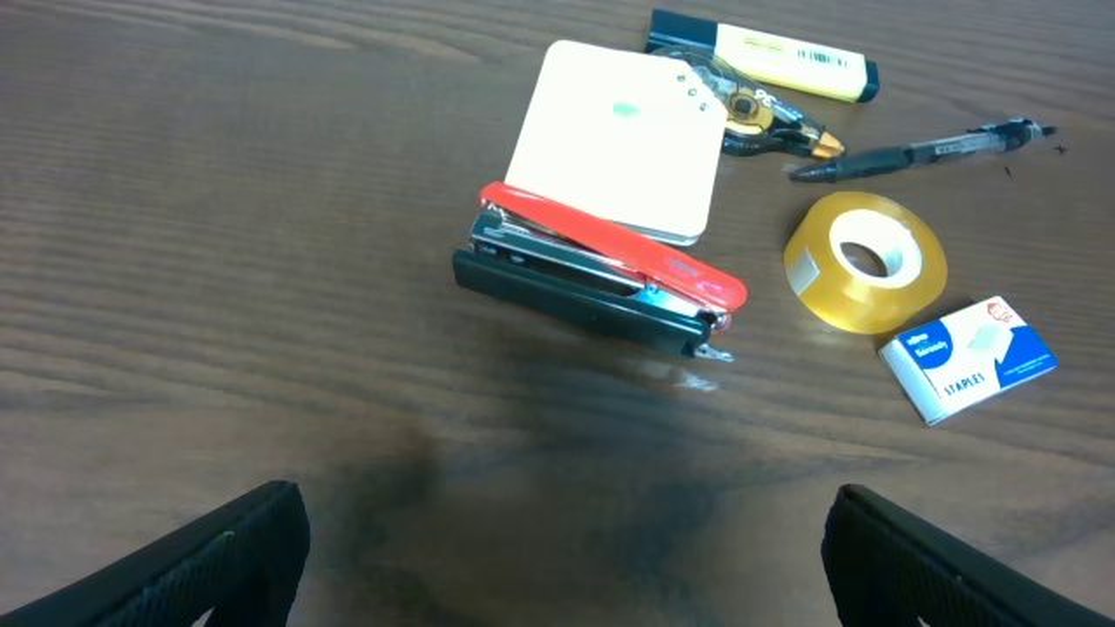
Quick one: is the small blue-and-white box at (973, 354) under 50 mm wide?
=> Yes.
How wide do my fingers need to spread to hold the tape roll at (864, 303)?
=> 5.3 cm.
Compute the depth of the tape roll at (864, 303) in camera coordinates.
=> 20.4 cm.
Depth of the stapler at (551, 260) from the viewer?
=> 19.8 cm.
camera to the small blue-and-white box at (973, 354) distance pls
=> 19.7 cm.
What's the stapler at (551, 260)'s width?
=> 3.7 cm.
